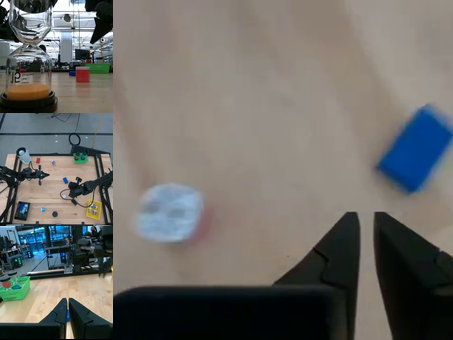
> What's the distance from my viewpoint to the blue block at pixel column 418, row 149? Tell me briefly.
About 8.4in.
> How far are the blue block at pixel column 418, row 149 and the point at column 149, row 240 from each other? Tell me briefly.
Around 7.7in, point to point.
> Can you tell how far the point at column 245, row 134 is from the camera? Answer in a sentence.
The depth is 9.2in.
> Which lies at the greater depth: the point at column 320, row 75 or the point at column 374, row 297? Answer in a sentence.
It's the point at column 320, row 75.
> At what distance from the camera does the point at column 445, row 47 appear? Tell me briefly.
Somewhere near 10.0in.
> From the viewpoint of this shot, is the point at column 149, row 240 under 20in away?
Yes.
